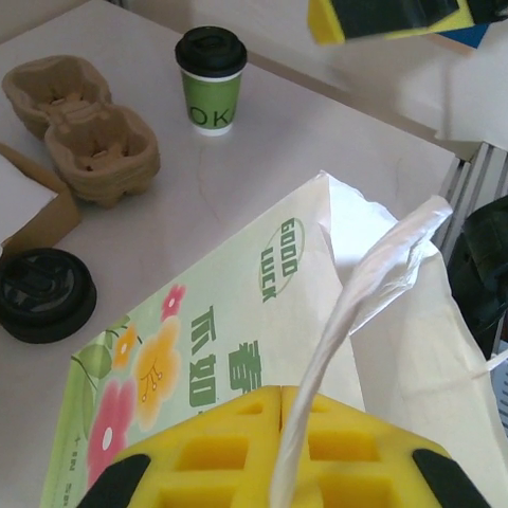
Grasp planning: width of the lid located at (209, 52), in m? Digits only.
0.085
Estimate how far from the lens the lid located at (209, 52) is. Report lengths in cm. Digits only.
49.5
